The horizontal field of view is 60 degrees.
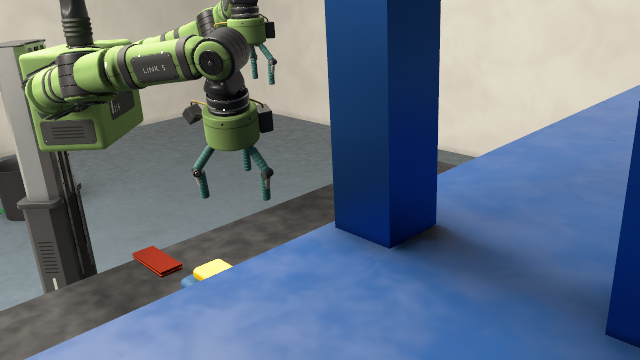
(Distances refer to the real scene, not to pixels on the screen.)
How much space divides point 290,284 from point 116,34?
565.1 cm

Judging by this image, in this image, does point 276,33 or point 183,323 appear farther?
point 276,33

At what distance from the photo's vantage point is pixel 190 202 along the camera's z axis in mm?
3727

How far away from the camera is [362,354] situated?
31.2 cm

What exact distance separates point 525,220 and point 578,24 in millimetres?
3487

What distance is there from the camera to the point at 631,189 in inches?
11.21

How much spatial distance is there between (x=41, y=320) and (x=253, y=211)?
2.517 metres

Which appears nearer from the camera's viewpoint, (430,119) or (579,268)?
(579,268)

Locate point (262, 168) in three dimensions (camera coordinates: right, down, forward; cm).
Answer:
(-8.8, -1.8, 84.6)

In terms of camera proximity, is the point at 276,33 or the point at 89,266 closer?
the point at 89,266

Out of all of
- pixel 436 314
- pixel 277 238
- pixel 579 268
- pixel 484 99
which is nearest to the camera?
pixel 436 314

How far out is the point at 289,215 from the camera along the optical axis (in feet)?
4.578

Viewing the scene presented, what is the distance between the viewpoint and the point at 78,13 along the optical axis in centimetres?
129.8

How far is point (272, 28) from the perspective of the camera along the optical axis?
1.255m

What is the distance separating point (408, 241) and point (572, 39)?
11.718 feet

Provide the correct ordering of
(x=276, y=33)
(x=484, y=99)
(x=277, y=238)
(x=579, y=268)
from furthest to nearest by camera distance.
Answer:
1. (x=276, y=33)
2. (x=484, y=99)
3. (x=277, y=238)
4. (x=579, y=268)

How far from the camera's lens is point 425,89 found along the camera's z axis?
416 millimetres

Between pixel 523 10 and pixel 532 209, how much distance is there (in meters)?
3.619

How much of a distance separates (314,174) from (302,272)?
3720mm

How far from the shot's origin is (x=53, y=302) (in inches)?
41.96

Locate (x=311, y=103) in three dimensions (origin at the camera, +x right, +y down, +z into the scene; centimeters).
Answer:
(-8.5, -76.4, 554.4)

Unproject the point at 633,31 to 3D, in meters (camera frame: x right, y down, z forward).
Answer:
(1.840, -0.872, 3.258)

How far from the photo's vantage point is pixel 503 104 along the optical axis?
4002 millimetres
